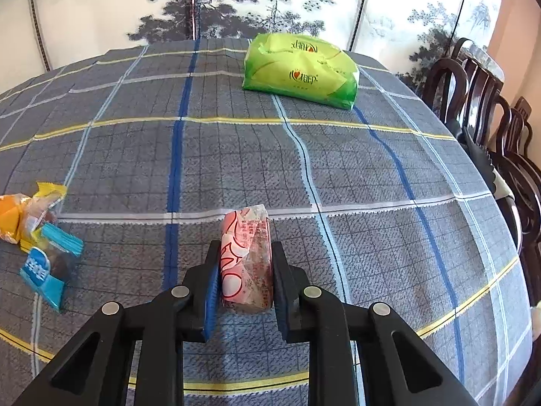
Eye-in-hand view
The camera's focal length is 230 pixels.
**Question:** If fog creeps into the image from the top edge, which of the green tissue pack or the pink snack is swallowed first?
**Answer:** the green tissue pack

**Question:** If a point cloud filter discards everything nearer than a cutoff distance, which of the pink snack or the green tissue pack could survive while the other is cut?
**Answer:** the green tissue pack

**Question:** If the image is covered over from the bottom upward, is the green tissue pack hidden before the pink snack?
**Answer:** no

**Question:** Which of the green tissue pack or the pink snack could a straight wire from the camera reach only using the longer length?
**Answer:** the green tissue pack

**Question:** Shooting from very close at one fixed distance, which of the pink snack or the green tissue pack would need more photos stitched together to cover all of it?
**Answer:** the green tissue pack

